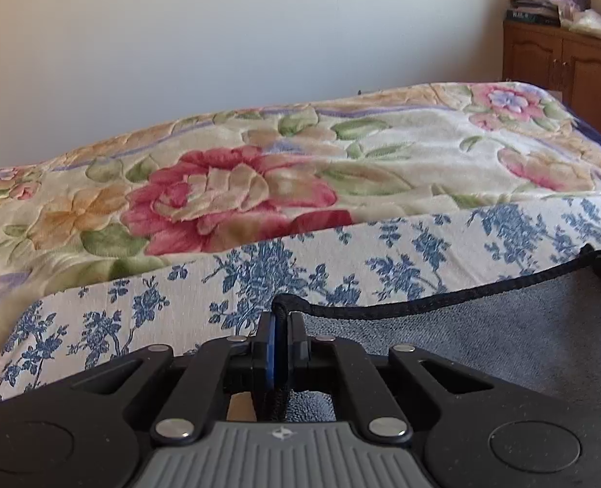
For this image, determine the depth of the spot at pixel (90, 408). I need it in millimeters. 59 millimetres
At what distance from the camera does the spot at pixel (361, 75) appear, in millimeters? 1355 millimetres
Which sits closer to the camera, the spot at pixel (180, 338) or the spot at pixel (301, 107), in this frame? the spot at pixel (180, 338)
Which lies at a shorter distance from the camera: the spot at pixel (42, 53) or the spot at pixel (277, 115)? the spot at pixel (277, 115)
I want to know how far the spot at pixel (310, 97) is from the camera. I need it in millimeters. 1377 millimetres
